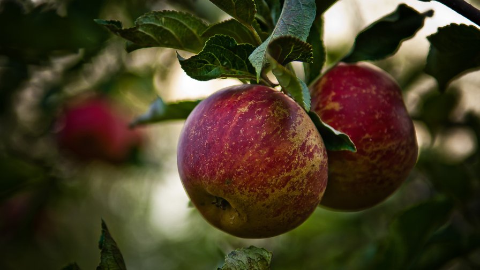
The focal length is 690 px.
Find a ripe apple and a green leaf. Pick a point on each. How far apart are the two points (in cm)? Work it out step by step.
Ripe apple: pixel (252, 162), depth ≈ 29.4 cm
Green leaf: pixel (162, 30), depth ≈ 31.9 cm
Offset in the image plane ≈ 7.2 cm
Depth offset = 31.9 - 29.4 = 2.5 cm
Distance = √(offset in the image plane² + depth offset²) = √(7.2² + 2.5²) = 7.6 cm
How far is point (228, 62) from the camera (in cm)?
30.5
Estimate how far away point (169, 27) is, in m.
0.321
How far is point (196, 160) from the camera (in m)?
0.304
